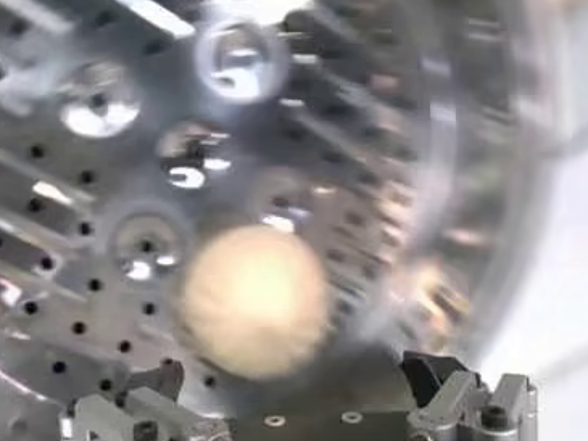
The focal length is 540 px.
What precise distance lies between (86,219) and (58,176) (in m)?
0.02

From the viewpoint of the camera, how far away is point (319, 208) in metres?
0.29

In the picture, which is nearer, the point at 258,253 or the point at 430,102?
the point at 258,253

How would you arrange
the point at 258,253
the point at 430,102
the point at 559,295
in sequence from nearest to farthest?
the point at 258,253
the point at 430,102
the point at 559,295

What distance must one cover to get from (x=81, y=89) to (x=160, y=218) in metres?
0.07

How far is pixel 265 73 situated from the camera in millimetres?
272

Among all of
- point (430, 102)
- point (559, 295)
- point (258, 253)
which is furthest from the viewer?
point (559, 295)

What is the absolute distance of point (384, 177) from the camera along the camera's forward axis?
0.964 ft

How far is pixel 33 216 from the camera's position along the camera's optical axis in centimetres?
25.0

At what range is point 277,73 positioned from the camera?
0.898 ft

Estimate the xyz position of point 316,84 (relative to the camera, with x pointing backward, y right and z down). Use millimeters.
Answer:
(-280, 11, -70)

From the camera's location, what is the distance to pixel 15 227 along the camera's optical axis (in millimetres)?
248

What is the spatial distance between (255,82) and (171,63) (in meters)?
0.04

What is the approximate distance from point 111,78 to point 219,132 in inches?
2.26

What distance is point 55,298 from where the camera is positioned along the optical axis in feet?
0.84

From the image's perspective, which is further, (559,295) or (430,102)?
(559,295)

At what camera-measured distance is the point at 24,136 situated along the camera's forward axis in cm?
24.6

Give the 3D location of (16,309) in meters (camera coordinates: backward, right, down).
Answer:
(-0.250, -0.134, 0.043)

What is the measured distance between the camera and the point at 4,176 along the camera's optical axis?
244mm

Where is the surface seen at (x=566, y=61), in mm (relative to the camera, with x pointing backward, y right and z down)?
(-491, 241, -141)

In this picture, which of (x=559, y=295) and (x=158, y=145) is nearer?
(x=158, y=145)

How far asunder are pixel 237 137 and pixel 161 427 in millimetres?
160

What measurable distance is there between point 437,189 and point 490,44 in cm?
7.3
